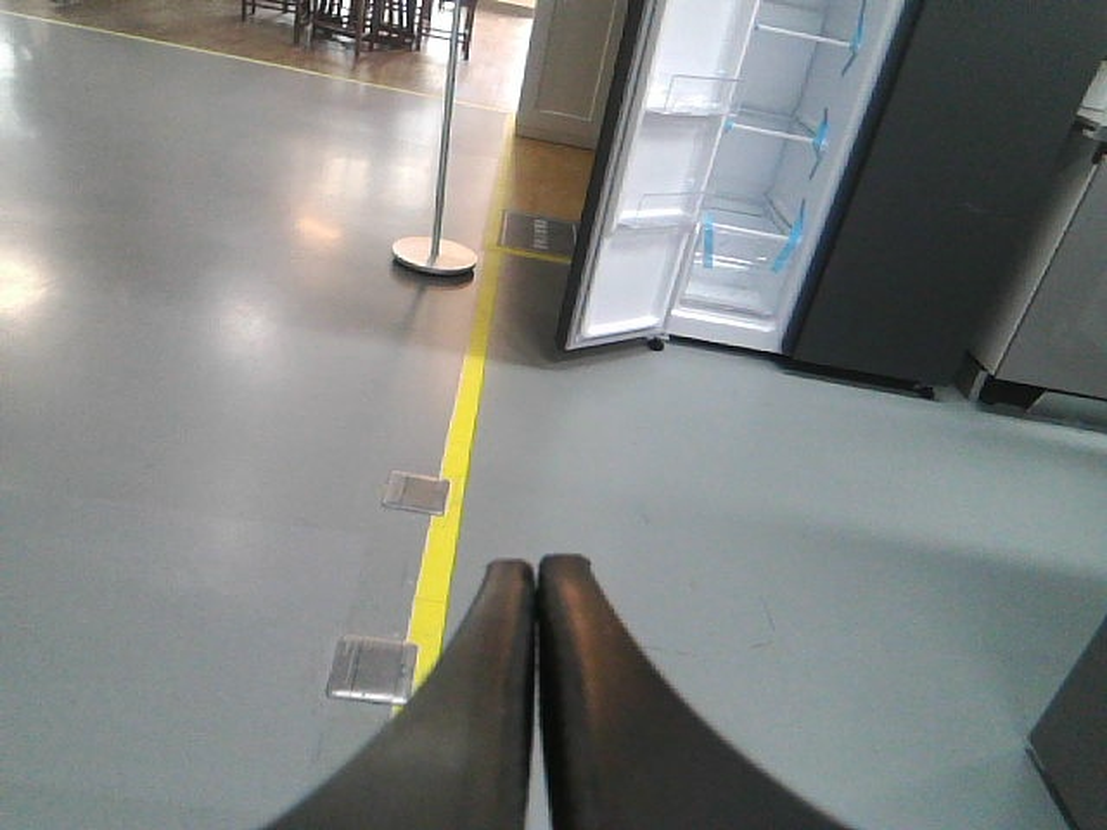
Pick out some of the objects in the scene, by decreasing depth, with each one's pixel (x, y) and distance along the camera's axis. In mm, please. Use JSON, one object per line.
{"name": "metal stand pole", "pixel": [433, 255], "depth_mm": 2720}
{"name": "stainless steel appliance", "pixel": [1049, 331], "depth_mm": 2425}
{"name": "open black refrigerator", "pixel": [834, 184], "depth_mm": 2313}

